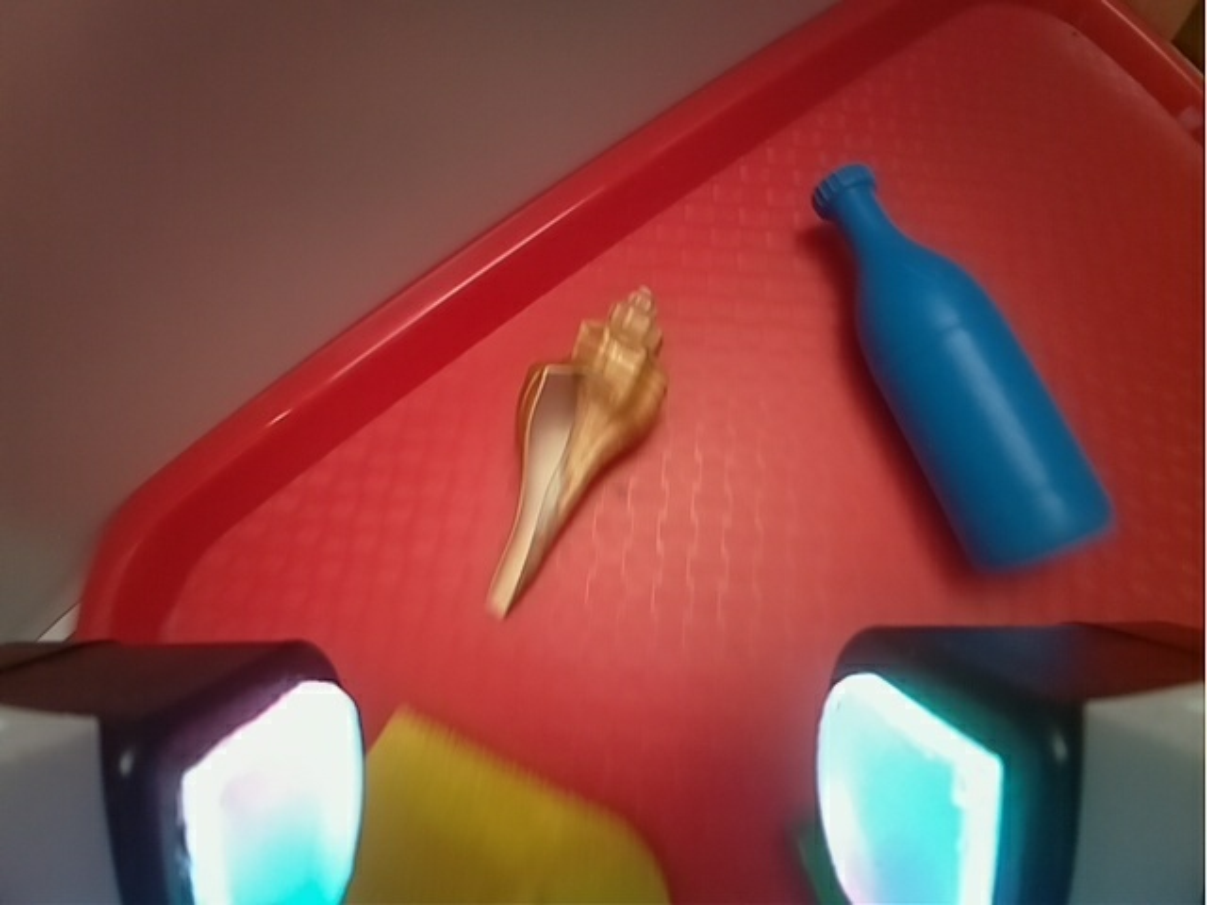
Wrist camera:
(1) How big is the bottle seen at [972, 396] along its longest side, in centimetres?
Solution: Somewhere around 10.8 centimetres.
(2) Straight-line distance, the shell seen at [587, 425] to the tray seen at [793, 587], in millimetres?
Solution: Somewhere around 68 millimetres.
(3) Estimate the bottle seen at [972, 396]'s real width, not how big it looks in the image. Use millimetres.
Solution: I'd say 33 millimetres.
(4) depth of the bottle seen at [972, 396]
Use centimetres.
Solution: I'd estimate 13.8 centimetres.
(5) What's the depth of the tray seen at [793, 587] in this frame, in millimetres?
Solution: It's roughly 159 millimetres from the lens.
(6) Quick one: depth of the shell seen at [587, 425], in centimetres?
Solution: Depth: 15.0 centimetres.
